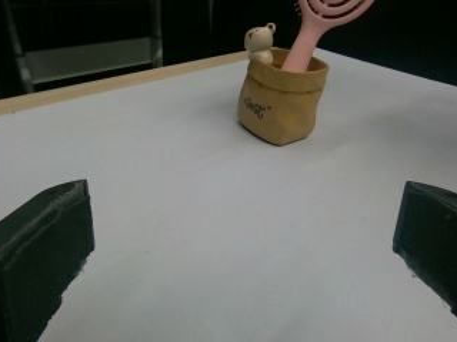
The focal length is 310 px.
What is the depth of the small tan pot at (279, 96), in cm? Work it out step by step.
Actual span ≈ 7.8 cm
Opposite edges: (241, 87), (316, 106)
Span in the image = √((316 − 241)² + (106 − 87)²) = 77 px
Distance from the camera = focal length × actual span / span in the image = 310 × 7.8 / 77 = 31.4 cm
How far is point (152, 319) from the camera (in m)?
0.167
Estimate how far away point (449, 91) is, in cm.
50.2
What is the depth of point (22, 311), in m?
0.060
